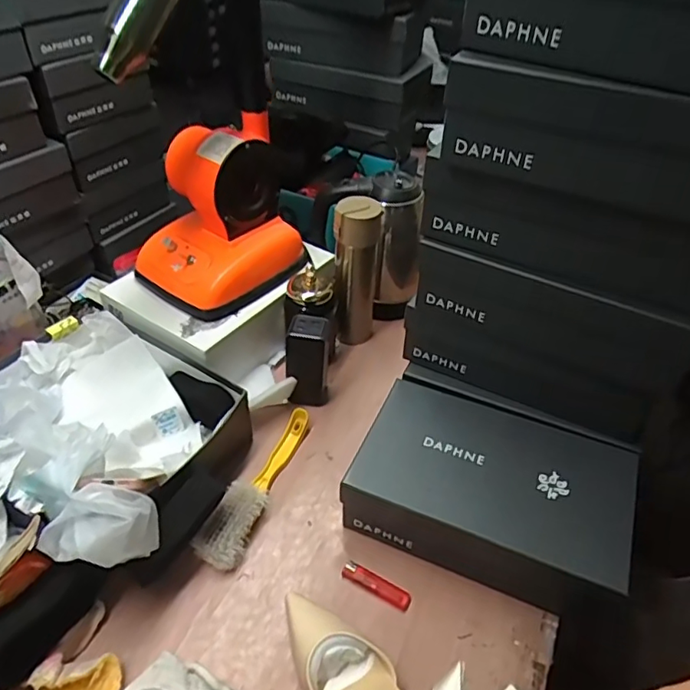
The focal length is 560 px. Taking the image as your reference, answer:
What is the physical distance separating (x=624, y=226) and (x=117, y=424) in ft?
2.266

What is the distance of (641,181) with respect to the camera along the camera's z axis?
462 millimetres

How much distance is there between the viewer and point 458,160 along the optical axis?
1.763 ft

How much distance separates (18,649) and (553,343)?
61.8 cm

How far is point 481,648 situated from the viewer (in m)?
0.579

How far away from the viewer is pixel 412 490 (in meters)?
0.605

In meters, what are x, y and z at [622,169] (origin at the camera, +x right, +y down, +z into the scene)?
(0.228, -0.144, 0.462)

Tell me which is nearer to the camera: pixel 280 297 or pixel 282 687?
pixel 282 687

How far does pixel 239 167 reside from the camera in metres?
0.748

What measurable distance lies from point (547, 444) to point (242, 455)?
15.14 inches

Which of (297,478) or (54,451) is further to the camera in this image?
(297,478)

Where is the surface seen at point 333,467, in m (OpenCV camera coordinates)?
(-0.015, 0.164, 0.757)

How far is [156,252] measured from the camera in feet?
2.619

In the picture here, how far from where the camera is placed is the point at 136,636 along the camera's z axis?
1.952 feet

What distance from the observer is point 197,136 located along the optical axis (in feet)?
2.547

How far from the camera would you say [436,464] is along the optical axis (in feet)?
2.087

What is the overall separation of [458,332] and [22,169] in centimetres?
65.7

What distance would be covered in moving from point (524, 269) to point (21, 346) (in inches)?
25.47

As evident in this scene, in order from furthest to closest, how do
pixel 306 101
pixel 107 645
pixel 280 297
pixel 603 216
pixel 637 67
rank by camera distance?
pixel 306 101 → pixel 280 297 → pixel 107 645 → pixel 603 216 → pixel 637 67

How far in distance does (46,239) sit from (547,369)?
0.764m

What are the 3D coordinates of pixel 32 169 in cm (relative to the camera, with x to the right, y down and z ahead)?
(-45.1, -25.4, 81.3)

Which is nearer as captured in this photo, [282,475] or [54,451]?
[54,451]

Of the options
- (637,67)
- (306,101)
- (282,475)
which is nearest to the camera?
(637,67)
